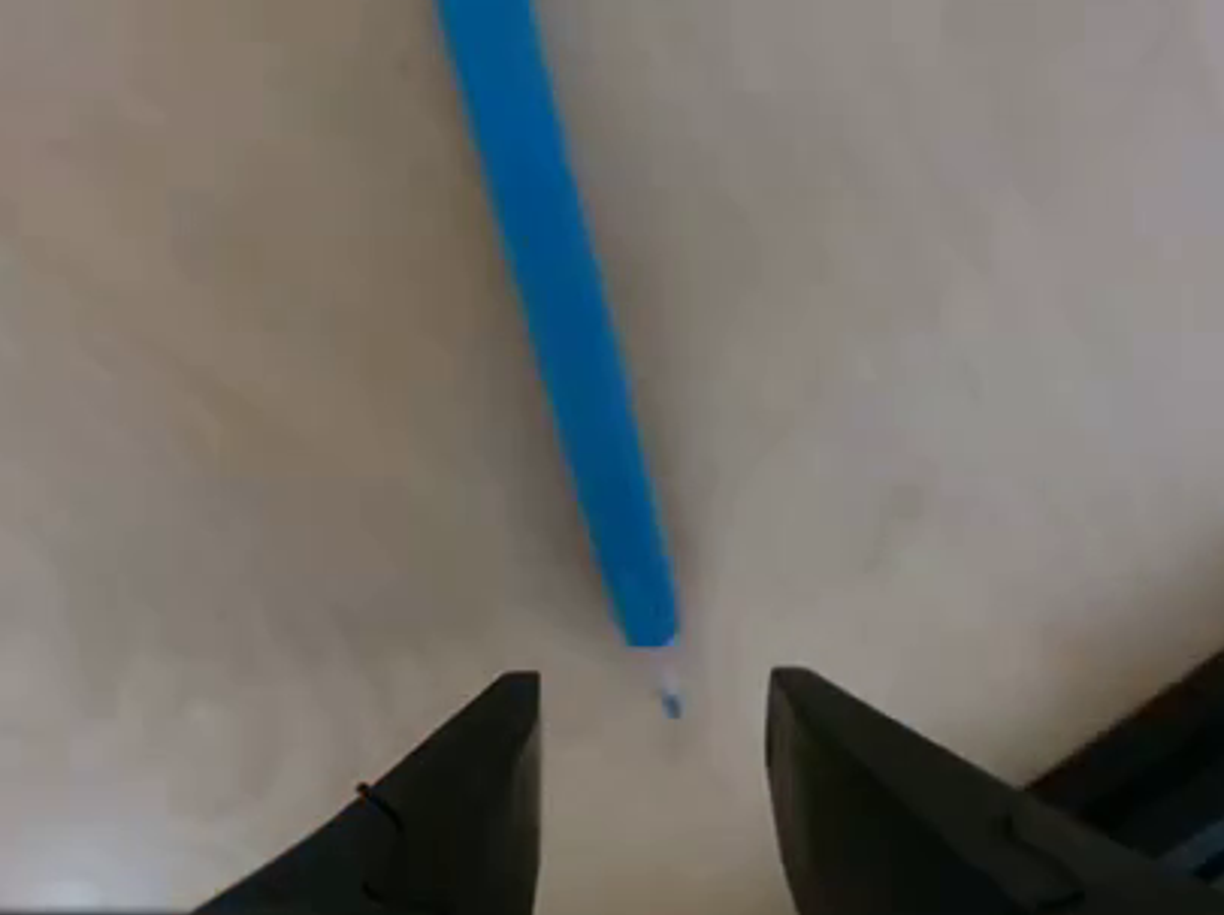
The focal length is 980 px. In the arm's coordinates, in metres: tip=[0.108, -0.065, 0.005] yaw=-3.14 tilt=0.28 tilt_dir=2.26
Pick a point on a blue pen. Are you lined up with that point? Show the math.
Blue pen: pixel (509, 34)
Spot straight below the gripper: (628, 638)
Offset right in the image: about -0.013 m
Offset up in the image: about 0.066 m
Image right, in the arm's axes = (cos(yaw), sin(yaw)) = (cos(-3.14), sin(-3.14)) = (-1.000, -0.002)
Image up, in the arm's axes = (-sin(yaw), cos(yaw)) = (0.002, -1.000)
Move = offset right * image right + offset up * image up = -0.013 * (-1.000, -0.002) + 0.066 * (0.002, -1.000) = (0.013, -0.066) m
New position = tip + move = (0.108, -0.065) + (0.013, -0.066) = (0.121, -0.131) m
Length of the move = sqrt(0.013^2 + (-0.066)^2) = 0.067 m
Lined up (within 0.02 m)? 0.067 >= 0.02, so no
